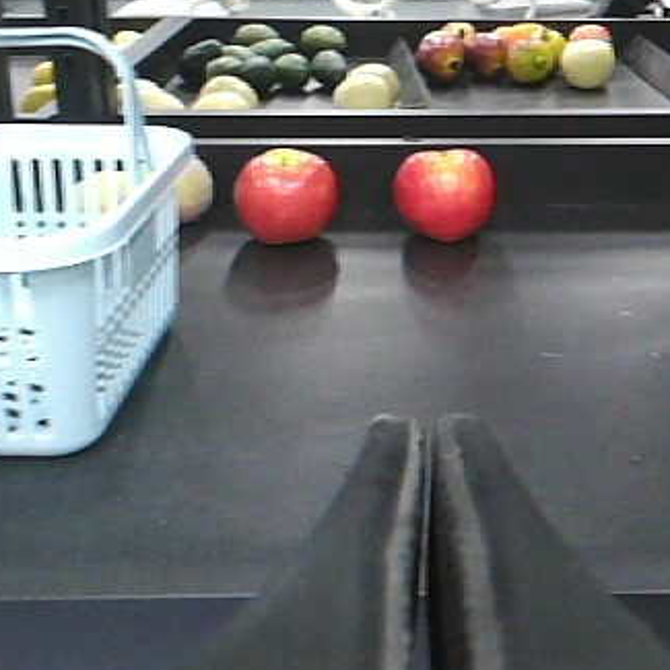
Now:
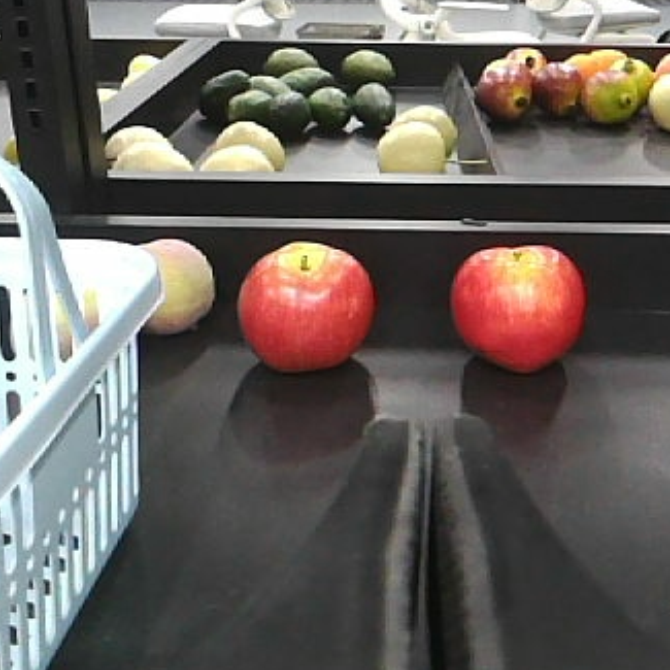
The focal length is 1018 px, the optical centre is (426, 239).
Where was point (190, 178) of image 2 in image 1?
[184, 114]
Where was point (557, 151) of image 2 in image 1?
[484, 103]
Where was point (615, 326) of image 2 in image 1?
[519, 215]
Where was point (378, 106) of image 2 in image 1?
[333, 68]
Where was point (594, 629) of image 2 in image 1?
on the gripper
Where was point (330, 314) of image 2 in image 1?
[305, 197]
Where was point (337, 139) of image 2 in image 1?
[299, 96]
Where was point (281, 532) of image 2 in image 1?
[277, 328]
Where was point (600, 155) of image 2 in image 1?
[519, 105]
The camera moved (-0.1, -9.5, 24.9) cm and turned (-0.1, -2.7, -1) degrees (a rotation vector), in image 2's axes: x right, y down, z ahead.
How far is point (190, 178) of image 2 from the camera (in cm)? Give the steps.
Match in image 1: (184, 114)
Lens distortion: small
Corrected for the turn = (184, 114) rotated by (0.1, 2.7, 1) degrees = (236, 110)
Parallax in y = 110 - 178 = -68 px
Pixels from centre = 110 - 239 = -129 px
Depth = (focal length × move down - pixels from centre × move ahead) / parallax = (1018 × (-9.5) - (-129) × 24.9) / (-68) = (-9671 - (-3212.1)) / (-68) = -6458.9 / (-68) = 95.0 cm
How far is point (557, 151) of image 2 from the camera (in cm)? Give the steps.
Match in image 1: (484, 103)
Lens distortion: small
Corrected for the turn = (484, 103) rotated by (0.1, 2.7, 1) degrees = (535, 102)
Parallax in y = 102 - 151 = -49 px
Pixels from centre = 102 - 239 = -137 px
Depth = (focal length × move down - pixels from centre × move ahead) / parallax = (1018 × (-9.5) - (-137) × 24.9) / (-49) = (-9671 - (-3411.3)) / (-49) = -6259.7 / (-49) = 127.7 cm
